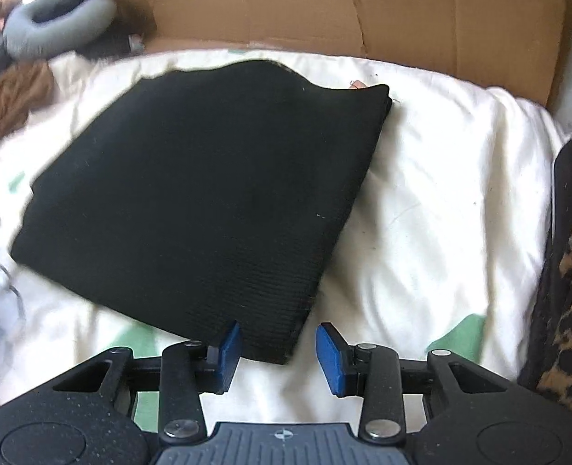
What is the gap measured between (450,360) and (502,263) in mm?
142

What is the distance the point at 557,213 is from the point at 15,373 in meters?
0.45

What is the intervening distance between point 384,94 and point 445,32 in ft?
0.38

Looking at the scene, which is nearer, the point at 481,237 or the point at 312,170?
the point at 481,237

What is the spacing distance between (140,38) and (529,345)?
84.7 cm

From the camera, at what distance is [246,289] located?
20.1 centimetres

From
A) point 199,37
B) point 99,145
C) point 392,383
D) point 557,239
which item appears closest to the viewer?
point 392,383

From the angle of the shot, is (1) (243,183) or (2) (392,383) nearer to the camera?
(2) (392,383)

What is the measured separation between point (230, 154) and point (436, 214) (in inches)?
6.48

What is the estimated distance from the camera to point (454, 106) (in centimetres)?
26.5

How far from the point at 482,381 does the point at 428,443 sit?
32 millimetres

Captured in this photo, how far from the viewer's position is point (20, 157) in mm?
422

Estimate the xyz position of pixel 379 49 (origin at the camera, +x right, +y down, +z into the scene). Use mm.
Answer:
(113, -223, 361)

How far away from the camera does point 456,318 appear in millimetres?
173

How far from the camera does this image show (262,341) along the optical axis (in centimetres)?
17.9

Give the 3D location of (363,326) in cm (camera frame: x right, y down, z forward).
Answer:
(4.5, 5.4, 18.9)

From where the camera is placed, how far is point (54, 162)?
0.34m

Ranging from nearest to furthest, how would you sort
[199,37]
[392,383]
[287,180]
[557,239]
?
[392,383] → [557,239] → [287,180] → [199,37]

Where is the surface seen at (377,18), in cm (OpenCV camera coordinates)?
(10.3, -24.6, 32.3)

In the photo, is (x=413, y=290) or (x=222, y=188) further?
(x=222, y=188)

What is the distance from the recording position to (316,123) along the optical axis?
0.28 m

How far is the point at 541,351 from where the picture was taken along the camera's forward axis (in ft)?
0.44

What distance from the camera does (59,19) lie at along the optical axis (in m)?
0.50
